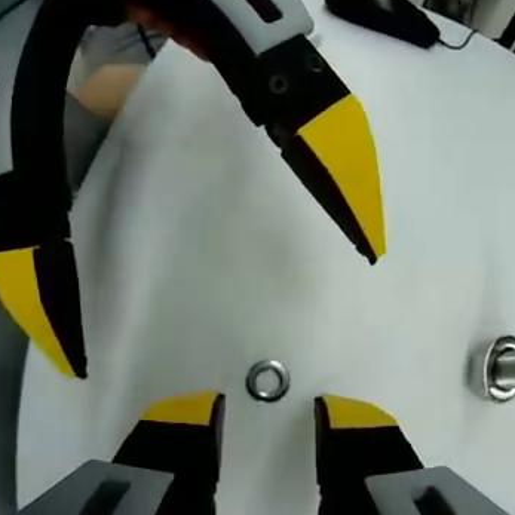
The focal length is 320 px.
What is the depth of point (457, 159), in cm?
16.9
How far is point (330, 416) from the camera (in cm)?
8.8
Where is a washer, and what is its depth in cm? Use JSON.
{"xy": [267, 380], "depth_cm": 13.1}
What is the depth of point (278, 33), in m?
0.068
